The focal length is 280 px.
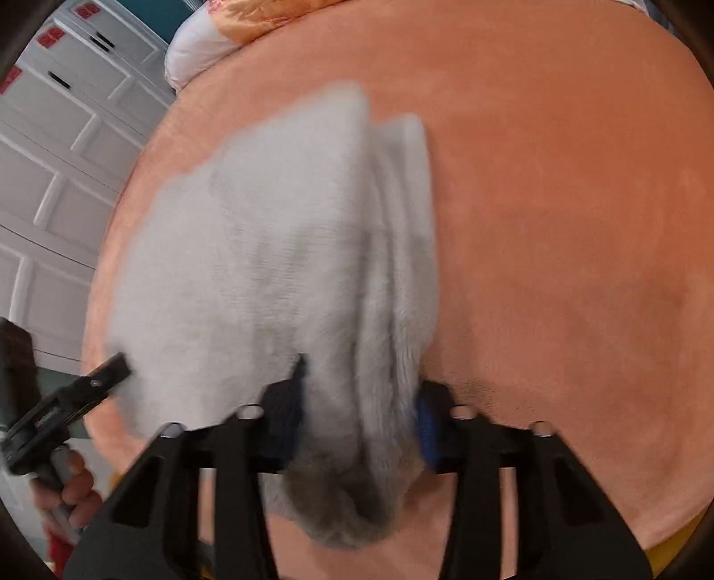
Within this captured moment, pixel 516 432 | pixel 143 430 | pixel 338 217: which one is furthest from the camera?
pixel 143 430

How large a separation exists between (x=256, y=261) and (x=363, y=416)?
100 millimetres

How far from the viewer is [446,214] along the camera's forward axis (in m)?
0.135

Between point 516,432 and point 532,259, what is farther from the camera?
point 532,259

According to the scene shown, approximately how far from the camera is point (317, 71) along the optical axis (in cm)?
24.6

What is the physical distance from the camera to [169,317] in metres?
0.184

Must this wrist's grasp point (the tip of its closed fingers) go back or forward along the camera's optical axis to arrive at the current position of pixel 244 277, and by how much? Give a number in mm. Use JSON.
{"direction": "forward", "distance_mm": 21}

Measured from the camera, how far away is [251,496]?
0.150ft

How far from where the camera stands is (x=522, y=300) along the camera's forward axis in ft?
0.353

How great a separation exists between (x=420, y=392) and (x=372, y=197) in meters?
0.091

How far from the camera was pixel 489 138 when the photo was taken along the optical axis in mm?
136

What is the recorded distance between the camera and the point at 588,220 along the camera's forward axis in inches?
3.96

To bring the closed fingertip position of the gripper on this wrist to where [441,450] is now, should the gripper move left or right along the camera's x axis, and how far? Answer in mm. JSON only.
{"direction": "right", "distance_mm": 23}

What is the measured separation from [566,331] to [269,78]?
0.441 metres

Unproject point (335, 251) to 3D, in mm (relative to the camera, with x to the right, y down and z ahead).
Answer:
(-9, -17, 120)

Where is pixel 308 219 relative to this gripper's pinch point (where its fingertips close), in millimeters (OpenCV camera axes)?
(-25, -72, 3)

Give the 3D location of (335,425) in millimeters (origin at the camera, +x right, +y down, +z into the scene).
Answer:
(-8, 53, 98)

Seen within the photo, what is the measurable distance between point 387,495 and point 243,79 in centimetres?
57.4

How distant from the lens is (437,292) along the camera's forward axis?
0.124m

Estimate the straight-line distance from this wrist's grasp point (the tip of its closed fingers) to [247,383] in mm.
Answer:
63

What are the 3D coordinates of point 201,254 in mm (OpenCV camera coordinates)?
(-115, -26, 181)

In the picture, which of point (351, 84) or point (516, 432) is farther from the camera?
point (351, 84)

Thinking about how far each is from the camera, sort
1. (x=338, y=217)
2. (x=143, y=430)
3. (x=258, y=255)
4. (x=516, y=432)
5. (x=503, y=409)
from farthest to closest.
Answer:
(x=143, y=430) > (x=258, y=255) > (x=338, y=217) > (x=503, y=409) > (x=516, y=432)

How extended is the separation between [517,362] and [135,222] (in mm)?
502

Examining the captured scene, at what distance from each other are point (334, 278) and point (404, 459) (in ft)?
0.269

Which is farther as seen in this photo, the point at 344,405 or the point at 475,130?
the point at 475,130

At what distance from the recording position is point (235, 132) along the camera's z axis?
0.266 meters
